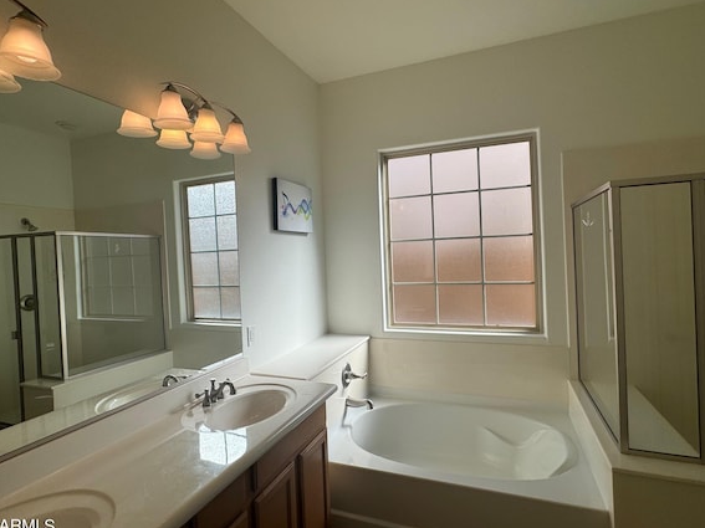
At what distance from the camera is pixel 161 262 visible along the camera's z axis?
61.9 inches

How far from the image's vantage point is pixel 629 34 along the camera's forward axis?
218 cm

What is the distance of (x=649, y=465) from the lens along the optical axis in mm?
1525

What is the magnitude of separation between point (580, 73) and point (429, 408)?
2.44m

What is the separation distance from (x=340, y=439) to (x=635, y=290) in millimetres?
1950

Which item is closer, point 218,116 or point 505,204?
point 218,116

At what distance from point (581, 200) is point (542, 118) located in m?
0.63

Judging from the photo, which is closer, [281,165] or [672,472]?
[672,472]

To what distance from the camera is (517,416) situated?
238 cm

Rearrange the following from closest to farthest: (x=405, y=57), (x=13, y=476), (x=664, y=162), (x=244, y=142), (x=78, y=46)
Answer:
(x=13, y=476), (x=78, y=46), (x=244, y=142), (x=664, y=162), (x=405, y=57)

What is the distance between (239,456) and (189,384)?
0.62 metres

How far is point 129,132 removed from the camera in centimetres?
143

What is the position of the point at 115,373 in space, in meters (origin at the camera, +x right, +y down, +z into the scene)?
(-0.87, 0.40, 1.35)

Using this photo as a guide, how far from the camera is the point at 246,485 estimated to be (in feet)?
3.98

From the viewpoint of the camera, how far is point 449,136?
2.59 meters

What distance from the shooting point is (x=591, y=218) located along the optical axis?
2157 millimetres

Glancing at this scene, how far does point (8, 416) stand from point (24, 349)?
0.61ft

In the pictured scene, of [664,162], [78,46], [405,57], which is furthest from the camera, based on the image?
[405,57]

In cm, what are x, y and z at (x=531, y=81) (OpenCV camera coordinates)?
(120, -122, 239)

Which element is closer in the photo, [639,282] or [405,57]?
[639,282]

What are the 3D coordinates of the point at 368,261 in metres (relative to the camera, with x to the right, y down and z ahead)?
(0.13, -0.02, 2.83)

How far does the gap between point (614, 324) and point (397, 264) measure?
1502 mm

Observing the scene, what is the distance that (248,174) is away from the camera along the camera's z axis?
2043 millimetres
